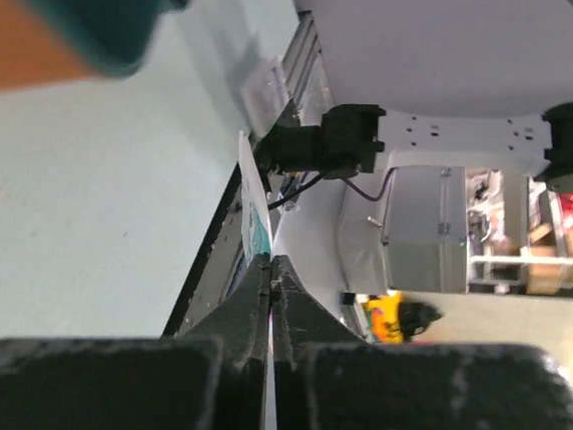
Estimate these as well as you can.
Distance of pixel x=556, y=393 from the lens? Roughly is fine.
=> Somewhere near 0.03 meters.
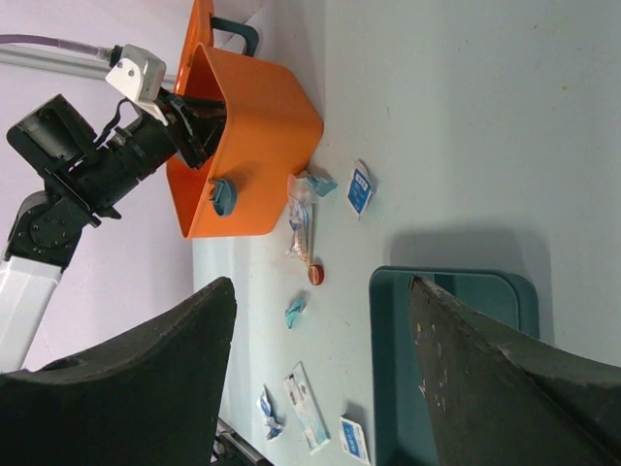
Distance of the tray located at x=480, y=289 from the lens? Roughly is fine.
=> Somewhere near 0.33 meters.
